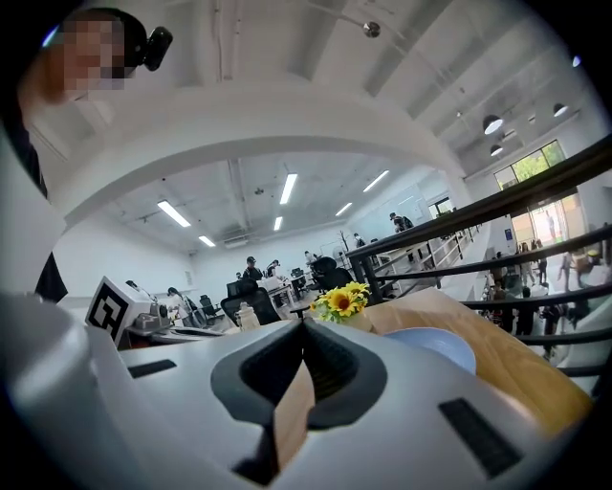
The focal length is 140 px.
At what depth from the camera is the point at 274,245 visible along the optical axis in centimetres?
553.1

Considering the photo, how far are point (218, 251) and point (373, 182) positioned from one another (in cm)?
608.3

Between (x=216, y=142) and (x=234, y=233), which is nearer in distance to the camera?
(x=216, y=142)

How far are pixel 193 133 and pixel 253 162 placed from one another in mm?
2145

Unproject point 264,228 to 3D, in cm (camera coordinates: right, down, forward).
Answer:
(-162.6, -81.7, 559.3)

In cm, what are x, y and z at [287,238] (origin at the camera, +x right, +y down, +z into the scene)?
(-71.3, -39.7, 570.3)

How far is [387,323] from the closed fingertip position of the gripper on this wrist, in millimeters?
441

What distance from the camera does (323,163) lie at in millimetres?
3590

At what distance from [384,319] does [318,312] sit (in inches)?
9.22

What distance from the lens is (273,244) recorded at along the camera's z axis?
552.5 cm

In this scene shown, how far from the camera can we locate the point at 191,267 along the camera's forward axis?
4708mm

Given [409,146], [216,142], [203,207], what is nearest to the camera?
[216,142]

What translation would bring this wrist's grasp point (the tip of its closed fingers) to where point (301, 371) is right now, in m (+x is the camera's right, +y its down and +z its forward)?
(-0.002, 0.272, 0.207)

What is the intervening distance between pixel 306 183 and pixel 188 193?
3.158 m

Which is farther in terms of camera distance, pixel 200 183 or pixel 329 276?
pixel 200 183

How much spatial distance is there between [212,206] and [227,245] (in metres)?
2.065

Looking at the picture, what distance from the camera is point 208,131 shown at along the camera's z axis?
2.888 ft

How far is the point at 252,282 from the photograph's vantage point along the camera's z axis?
1.480 m

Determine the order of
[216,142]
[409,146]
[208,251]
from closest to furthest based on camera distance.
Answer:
1. [216,142]
2. [409,146]
3. [208,251]

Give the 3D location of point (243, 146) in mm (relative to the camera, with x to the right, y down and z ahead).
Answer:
(-533, -879, 1037)

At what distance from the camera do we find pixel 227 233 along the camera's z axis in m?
5.217

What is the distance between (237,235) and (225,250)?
73.8 cm

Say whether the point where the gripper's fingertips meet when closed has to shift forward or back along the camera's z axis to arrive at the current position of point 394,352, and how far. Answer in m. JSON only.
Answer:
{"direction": "back", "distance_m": 0.051}

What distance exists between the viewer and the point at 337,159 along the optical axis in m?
3.581

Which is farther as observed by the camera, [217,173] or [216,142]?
[217,173]

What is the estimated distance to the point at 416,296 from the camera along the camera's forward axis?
48.1 cm

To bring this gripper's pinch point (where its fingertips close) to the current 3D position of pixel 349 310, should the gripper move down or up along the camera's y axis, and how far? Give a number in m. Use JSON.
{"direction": "down", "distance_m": 0.118}
